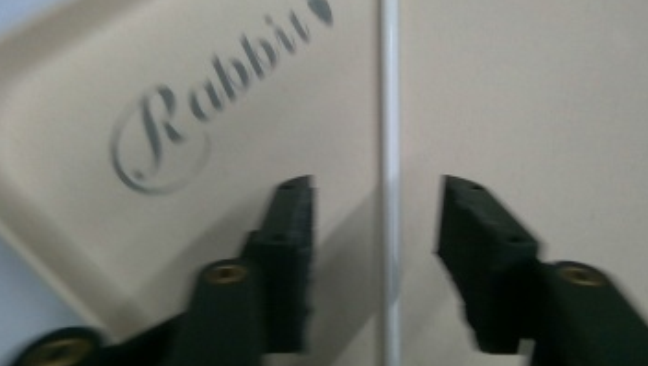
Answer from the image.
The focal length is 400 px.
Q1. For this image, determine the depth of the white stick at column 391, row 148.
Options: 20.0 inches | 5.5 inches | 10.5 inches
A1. 5.5 inches

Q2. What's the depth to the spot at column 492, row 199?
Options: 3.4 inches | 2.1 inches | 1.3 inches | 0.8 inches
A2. 3.4 inches

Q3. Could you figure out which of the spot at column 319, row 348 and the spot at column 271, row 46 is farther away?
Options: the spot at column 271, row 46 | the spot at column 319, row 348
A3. the spot at column 271, row 46

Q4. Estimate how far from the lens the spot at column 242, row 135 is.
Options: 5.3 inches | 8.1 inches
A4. 5.3 inches

